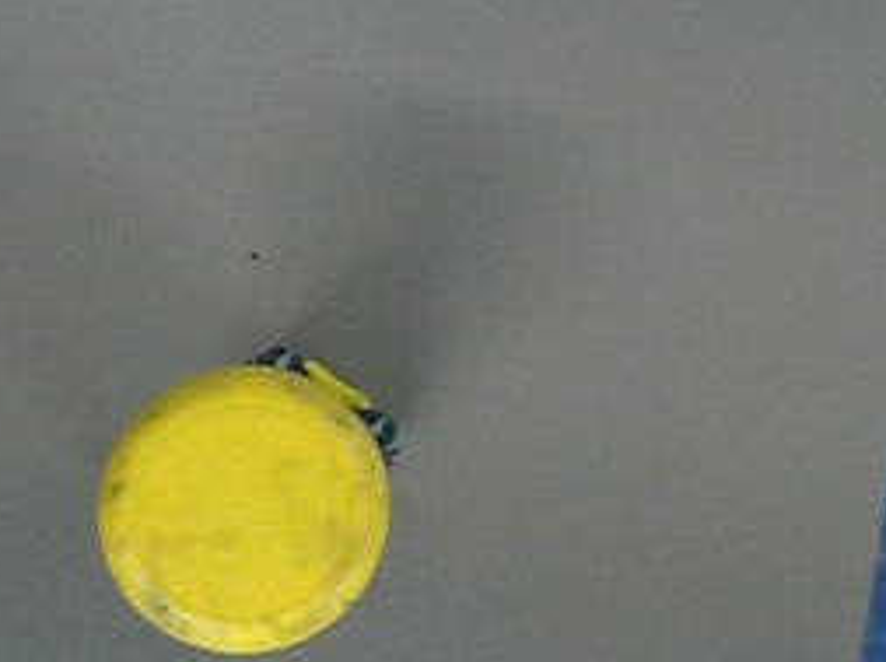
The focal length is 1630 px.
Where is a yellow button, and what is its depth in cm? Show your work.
Position in the image: (246, 488)
Edges: (243, 369), (243, 653)
Span in pixels = 653 - 369 = 284 px
True span: about 3.7 cm
Depth = focal length * true span / span in pixels = 1630 * 3.7 / 284 = 21.2 cm
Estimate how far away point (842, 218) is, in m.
0.31
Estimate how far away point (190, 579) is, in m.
0.21
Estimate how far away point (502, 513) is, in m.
0.30
